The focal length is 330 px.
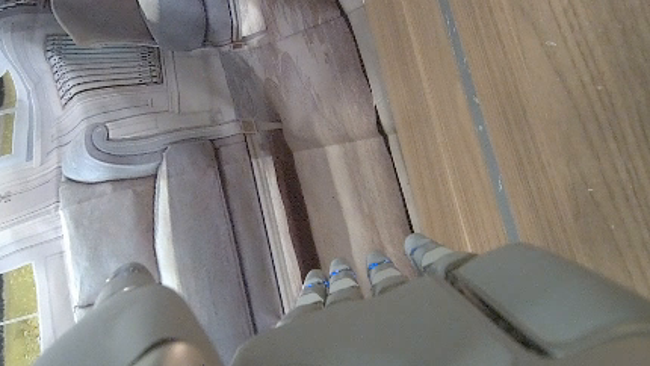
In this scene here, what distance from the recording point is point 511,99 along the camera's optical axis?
27.4 cm

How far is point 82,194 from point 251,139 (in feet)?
0.91

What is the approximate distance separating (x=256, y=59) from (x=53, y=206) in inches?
16.47

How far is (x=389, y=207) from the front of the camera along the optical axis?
1.819 ft

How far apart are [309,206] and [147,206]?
0.809 feet

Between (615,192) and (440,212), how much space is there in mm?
265

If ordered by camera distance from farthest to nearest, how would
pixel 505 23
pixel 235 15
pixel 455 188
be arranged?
pixel 235 15 > pixel 455 188 > pixel 505 23

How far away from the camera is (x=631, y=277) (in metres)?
0.20

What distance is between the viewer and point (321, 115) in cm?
59.2

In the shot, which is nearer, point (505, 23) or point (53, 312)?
point (505, 23)

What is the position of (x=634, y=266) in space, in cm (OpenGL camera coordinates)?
(15.7, -4.2, -19.3)

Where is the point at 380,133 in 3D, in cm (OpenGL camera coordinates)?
(8.9, 7.4, -60.3)

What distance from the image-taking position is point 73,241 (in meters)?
0.46

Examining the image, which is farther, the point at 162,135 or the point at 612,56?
the point at 162,135

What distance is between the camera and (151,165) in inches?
19.30

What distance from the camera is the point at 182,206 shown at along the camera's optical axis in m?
0.48

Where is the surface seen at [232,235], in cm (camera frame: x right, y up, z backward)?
(-14.1, -7.2, -48.2)

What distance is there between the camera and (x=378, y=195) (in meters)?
0.56

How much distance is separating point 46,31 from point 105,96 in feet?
0.62

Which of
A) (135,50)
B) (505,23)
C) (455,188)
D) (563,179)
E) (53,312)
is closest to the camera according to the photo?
(563,179)

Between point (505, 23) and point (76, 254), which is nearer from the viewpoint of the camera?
point (505, 23)

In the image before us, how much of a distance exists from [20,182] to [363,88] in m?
0.61

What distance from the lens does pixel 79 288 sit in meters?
0.45
